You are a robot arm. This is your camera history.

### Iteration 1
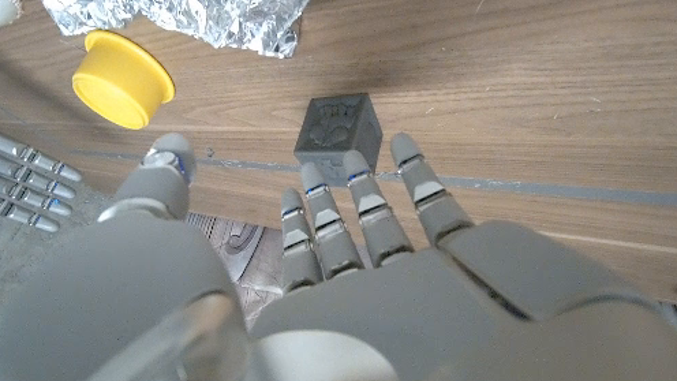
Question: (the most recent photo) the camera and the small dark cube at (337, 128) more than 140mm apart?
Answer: Yep

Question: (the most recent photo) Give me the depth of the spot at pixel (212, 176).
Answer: 511mm


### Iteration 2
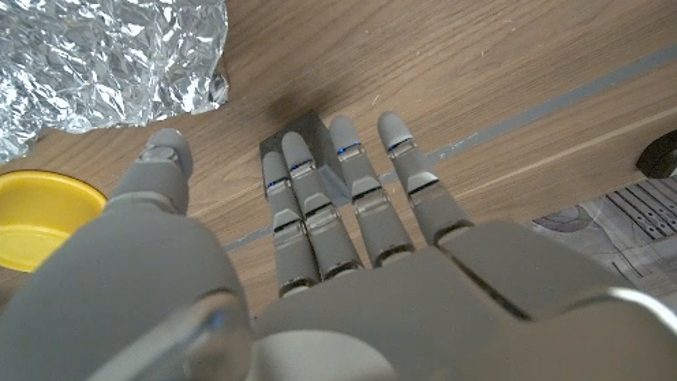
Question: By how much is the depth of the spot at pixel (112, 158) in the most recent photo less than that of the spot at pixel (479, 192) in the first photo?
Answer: 109mm

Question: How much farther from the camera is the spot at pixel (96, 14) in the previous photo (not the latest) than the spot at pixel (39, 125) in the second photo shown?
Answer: 39mm


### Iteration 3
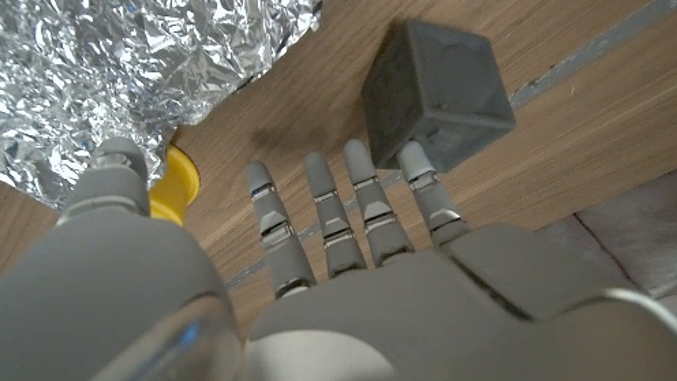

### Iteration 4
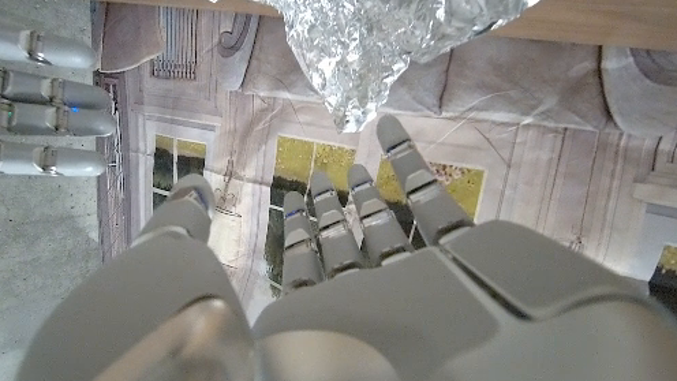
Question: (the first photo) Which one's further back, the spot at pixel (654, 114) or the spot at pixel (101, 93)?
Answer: The spot at pixel (101, 93)

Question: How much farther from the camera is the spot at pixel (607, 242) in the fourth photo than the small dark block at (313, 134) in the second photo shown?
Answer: 167mm

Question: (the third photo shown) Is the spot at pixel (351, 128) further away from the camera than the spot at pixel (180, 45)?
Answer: Yep

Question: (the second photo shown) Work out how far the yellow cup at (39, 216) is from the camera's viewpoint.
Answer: 205mm

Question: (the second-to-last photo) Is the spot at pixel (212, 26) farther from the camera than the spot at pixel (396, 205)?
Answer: Nope

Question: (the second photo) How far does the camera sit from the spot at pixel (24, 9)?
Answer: 139mm

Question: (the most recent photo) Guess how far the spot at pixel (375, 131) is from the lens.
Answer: 499mm

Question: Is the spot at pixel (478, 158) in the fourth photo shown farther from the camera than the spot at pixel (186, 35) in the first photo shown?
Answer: Yep

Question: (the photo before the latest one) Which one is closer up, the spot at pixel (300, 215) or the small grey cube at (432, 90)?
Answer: The small grey cube at (432, 90)

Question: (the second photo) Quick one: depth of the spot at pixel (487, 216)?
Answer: 473mm

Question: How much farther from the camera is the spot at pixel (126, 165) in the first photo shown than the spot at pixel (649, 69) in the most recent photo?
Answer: 186mm

